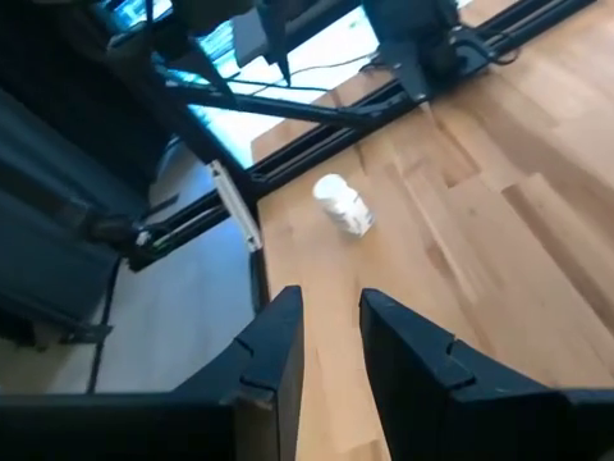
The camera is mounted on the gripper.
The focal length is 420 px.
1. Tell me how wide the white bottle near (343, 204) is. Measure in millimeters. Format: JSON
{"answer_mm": 44}
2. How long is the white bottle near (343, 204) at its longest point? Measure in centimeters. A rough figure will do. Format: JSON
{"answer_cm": 9}
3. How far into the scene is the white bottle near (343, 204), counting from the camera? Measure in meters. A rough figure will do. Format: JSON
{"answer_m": 0.51}
